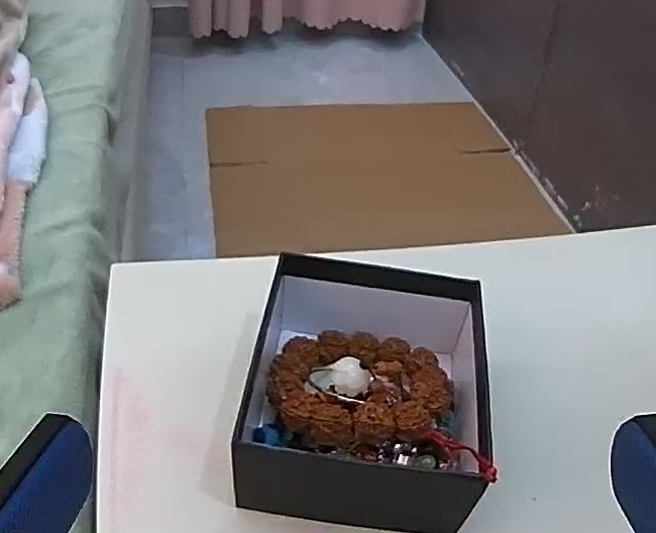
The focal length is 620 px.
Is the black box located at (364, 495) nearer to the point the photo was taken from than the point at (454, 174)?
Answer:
Yes
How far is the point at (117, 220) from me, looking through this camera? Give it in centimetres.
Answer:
I'd say 56.1 centimetres.
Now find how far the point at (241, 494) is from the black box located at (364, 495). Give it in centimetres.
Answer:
My estimate is 5.5 centimetres.
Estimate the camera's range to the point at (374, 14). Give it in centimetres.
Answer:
Its depth is about 168.6 centimetres.
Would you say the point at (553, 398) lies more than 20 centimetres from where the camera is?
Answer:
Yes
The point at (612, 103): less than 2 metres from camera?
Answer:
Yes
